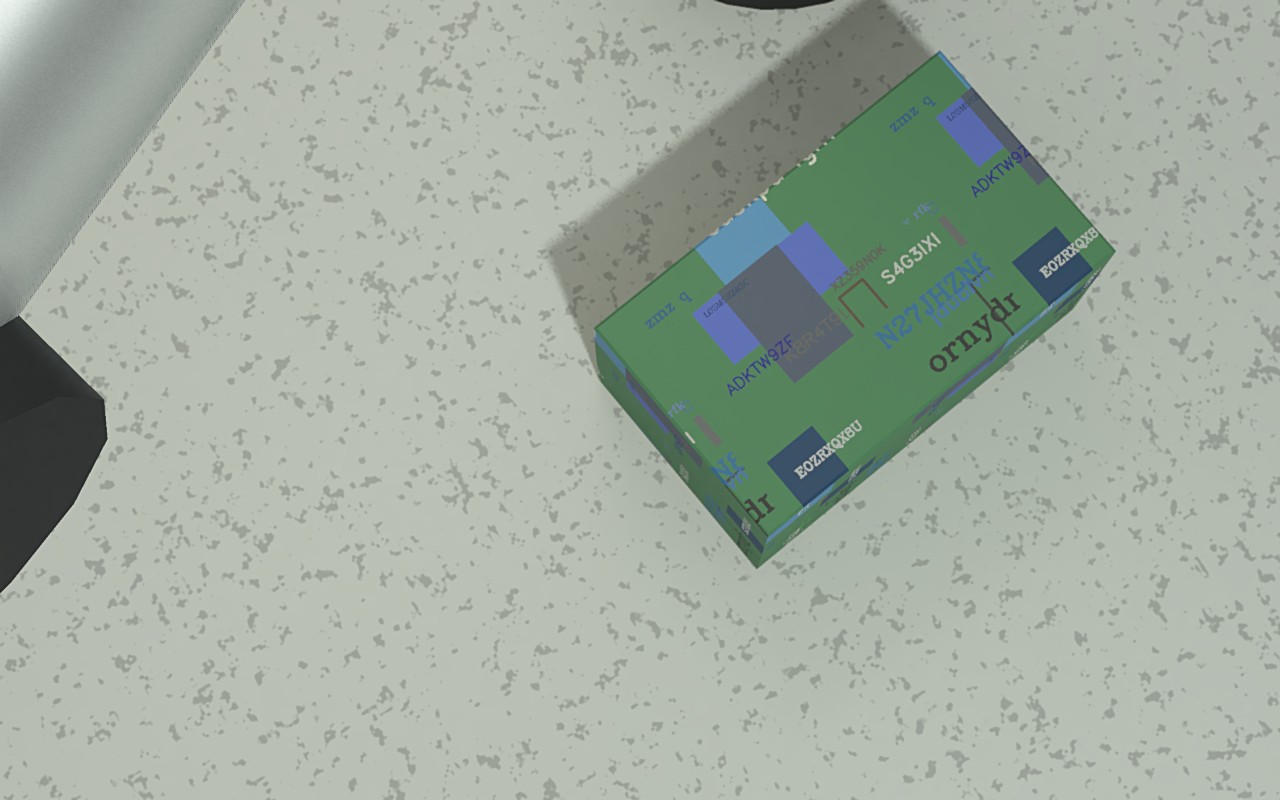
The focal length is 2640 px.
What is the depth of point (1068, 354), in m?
0.752
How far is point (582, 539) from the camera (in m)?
0.743
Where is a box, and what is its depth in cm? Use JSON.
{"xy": [848, 308], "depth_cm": 68.0}
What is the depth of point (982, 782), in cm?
73.1
